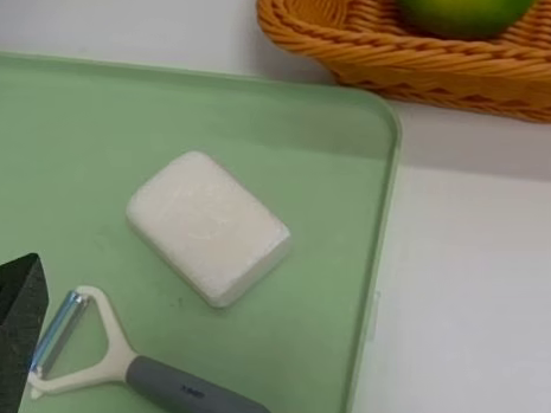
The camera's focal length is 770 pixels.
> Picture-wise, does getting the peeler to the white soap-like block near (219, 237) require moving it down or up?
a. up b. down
a.
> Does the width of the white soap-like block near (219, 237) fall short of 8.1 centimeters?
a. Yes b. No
a.
